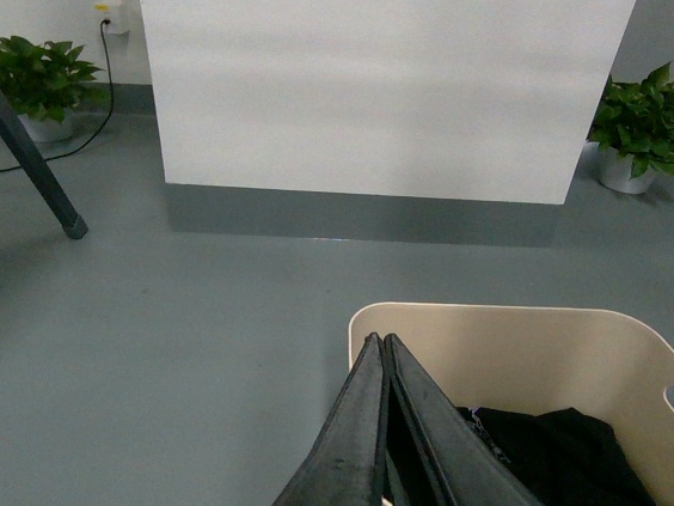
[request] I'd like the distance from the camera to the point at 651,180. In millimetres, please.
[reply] about 1519 millimetres
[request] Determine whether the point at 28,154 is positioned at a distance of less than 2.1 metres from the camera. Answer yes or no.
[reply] yes
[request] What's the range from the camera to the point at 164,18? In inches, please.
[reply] about 34.1 inches
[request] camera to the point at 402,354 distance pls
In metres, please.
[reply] about 0.090 metres
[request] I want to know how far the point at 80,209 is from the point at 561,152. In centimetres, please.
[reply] about 117.5 centimetres
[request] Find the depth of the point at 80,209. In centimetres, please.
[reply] about 122.2 centimetres
